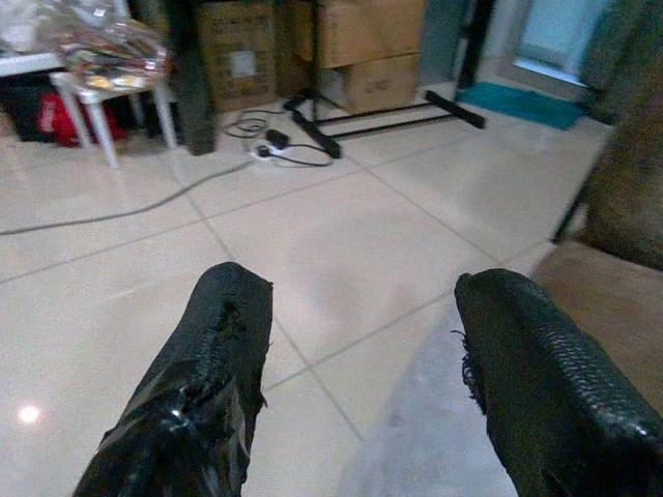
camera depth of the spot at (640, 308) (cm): 41
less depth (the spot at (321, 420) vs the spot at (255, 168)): spot at (321, 420)
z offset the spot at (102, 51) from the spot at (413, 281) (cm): 17
